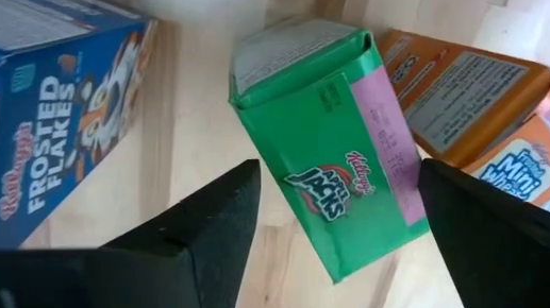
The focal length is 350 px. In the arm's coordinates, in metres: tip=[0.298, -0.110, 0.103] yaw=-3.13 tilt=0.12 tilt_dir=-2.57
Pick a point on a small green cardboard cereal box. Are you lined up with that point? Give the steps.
Small green cardboard cereal box: at (334, 147)
Where the gripper would land: (349, 179)
Error right in the image ~ -0.006 m
Error up in the image ~ 0.014 m
Image right, in the arm's axes = (cos(yaw), sin(yaw)) = (cos(-3.13), sin(-3.13)) = (-1.000, -0.012)
Image up, in the arm's axes = (-sin(yaw), cos(yaw)) = (0.012, -1.000)
Move = error right * image right + error up * image up = -0.006 * (-1.000, -0.012) + 0.014 * (0.012, -1.000) = (0.006, -0.014) m
New position = tip + move = (0.298, -0.110) + (0.006, -0.014) = (0.304, -0.124) m
Length of the move = sqrt(0.006**2 + (-0.014)**2) = 0.015 m
Lined up (within 0.02 m)? 0.015 < 0.02, so yes
